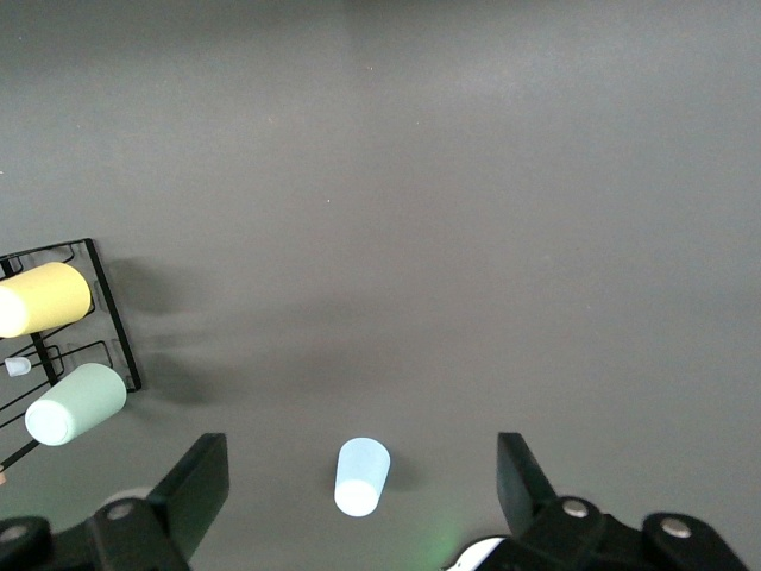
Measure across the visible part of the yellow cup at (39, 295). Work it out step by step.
Real span ≈ 6.9 cm
Endpoints: (33, 269), (48, 327)
Span in pixels = √((48 − 33)² + (327 − 269)²) = 60 px
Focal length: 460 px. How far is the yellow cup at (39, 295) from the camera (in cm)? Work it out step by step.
Distance from the camera = focal length × real span ÷ span in pixels = 460 × 6.9 ÷ 60 = 52.9 cm
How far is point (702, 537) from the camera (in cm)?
9.2
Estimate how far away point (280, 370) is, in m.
0.65
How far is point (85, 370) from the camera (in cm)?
57.8
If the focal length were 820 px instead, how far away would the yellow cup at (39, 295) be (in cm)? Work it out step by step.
Distance from the camera = focal length × real span ÷ span in pixels = 820 × 6.9 ÷ 60 = 94.3 cm
